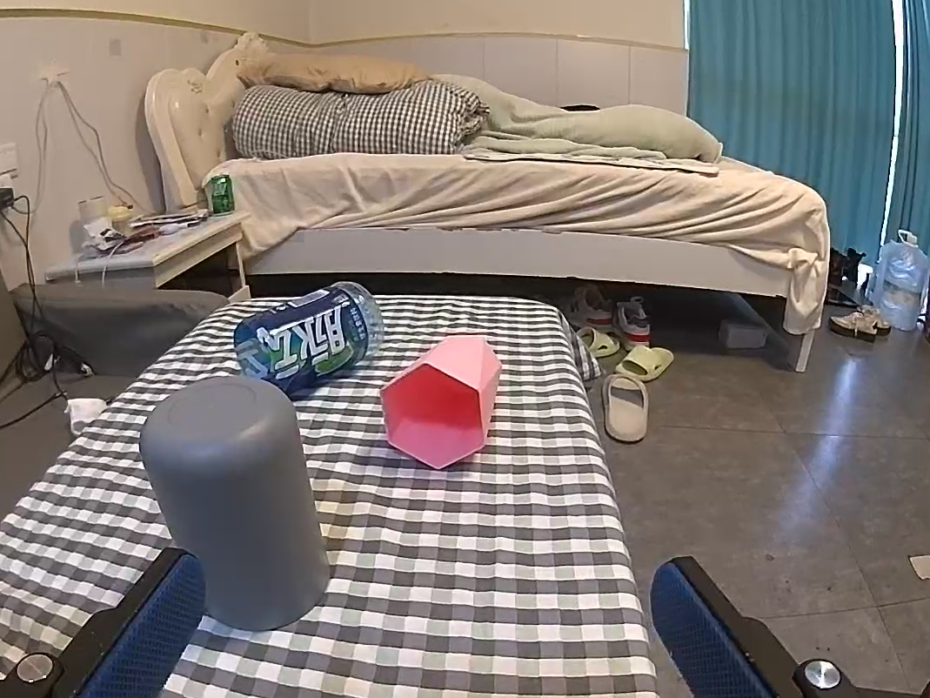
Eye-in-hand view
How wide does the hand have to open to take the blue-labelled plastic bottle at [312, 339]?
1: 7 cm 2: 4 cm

1

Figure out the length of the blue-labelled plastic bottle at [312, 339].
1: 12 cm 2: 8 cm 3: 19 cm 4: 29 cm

1

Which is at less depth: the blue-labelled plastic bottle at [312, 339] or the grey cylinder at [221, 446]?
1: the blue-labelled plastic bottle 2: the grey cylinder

2

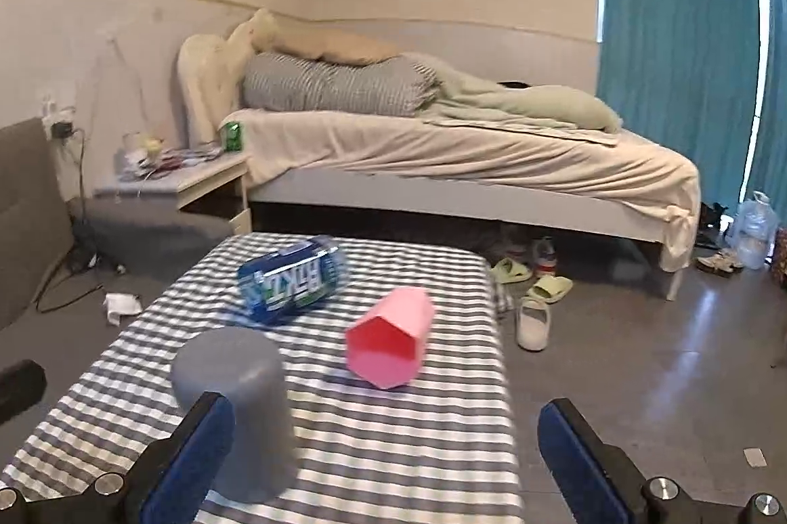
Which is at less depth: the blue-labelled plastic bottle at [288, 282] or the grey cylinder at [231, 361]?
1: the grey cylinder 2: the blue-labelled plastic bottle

1

